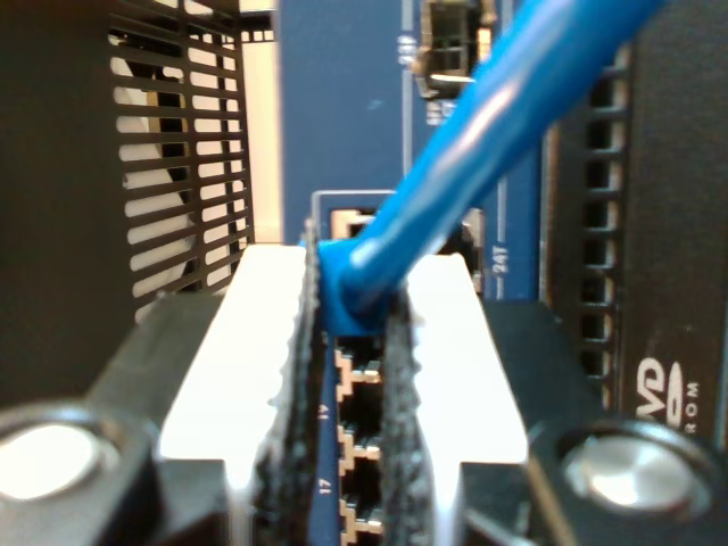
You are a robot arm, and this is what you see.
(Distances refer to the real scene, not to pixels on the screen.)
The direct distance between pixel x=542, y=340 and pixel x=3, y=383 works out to 25.7 cm.
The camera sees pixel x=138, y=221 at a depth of 36.9 cm.
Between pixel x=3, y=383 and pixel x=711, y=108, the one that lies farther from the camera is pixel x=3, y=383.
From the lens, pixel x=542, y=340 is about 8.4 cm away.
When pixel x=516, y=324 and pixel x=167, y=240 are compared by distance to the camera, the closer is pixel x=516, y=324.
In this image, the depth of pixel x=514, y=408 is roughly 7.1 cm.
